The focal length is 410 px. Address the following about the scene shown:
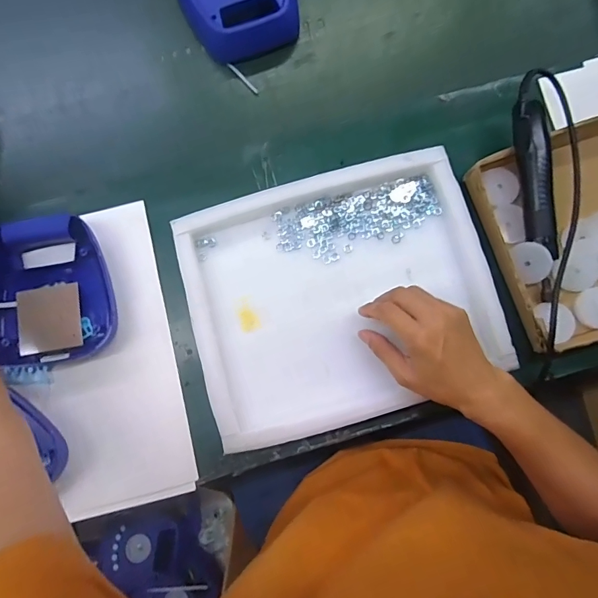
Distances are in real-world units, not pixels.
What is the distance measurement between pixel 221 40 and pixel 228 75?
0.140 feet

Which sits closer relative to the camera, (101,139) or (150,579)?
(101,139)

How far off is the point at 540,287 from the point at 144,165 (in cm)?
55.0

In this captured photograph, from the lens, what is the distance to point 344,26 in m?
0.599

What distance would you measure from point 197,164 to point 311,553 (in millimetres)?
488

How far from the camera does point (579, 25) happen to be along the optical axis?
61.7 centimetres

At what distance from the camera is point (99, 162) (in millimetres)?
573

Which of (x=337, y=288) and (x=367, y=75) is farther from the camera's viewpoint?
(x=367, y=75)

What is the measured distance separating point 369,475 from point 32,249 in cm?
53.5

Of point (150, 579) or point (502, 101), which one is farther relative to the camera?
point (150, 579)

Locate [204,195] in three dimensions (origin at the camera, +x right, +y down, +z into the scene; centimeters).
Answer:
(-12.7, -14.0, 55.8)

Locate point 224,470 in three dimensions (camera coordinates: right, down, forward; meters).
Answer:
(-0.091, 0.209, 0.502)

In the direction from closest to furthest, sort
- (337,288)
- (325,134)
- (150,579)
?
(337,288), (325,134), (150,579)

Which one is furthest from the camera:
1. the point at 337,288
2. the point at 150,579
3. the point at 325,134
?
the point at 150,579

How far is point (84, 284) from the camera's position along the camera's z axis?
0.527 meters

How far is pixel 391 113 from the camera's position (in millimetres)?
579

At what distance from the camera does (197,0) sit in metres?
0.561

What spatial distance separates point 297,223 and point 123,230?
0.225 meters

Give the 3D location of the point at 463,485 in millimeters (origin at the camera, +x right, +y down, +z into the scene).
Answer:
(219, 248, 549)

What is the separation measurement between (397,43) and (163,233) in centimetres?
42.8

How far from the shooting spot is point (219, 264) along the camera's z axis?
0.513 m

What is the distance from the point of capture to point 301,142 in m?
0.566

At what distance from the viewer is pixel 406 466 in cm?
57.3
